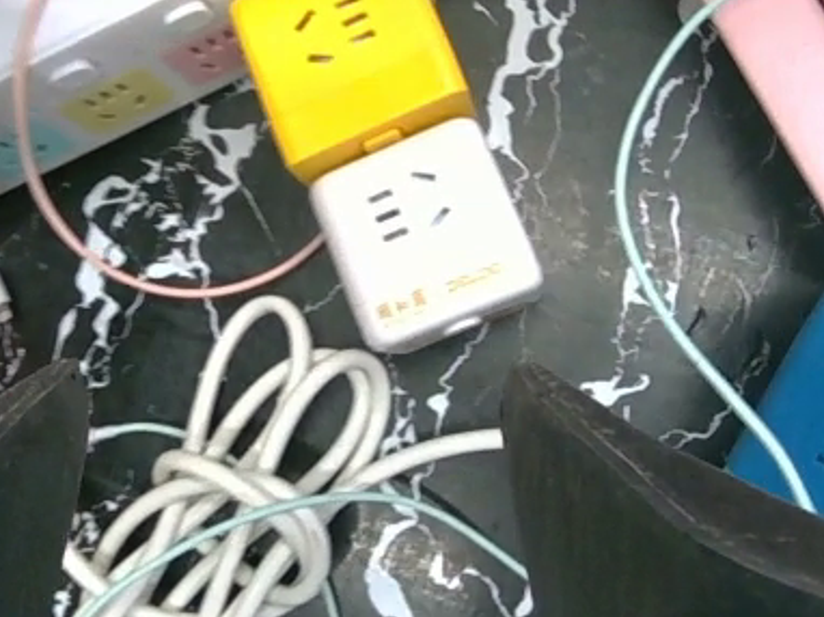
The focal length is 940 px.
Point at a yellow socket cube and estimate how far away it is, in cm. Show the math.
Pixel: (344, 35)
Endpoints: (260, 91), (439, 16)
Span in the image = √((439 - 260)² + (91 - 16)²) = 194 px
True span ≈ 5.8 cm
Distance = focal length · true span / span in the image = 940 · 5.8 / 194 = 28.1 cm
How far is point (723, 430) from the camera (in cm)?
31.0
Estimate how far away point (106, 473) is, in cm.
35.8
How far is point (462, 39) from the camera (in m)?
0.34
